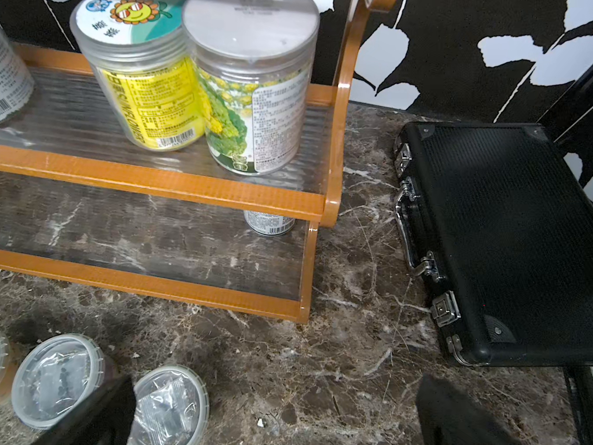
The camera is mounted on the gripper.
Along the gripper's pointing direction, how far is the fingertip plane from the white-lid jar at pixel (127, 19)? Looks like 0.168 meters.
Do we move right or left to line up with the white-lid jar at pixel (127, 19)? I'd say left.
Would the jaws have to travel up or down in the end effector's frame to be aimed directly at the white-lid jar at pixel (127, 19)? Go up.
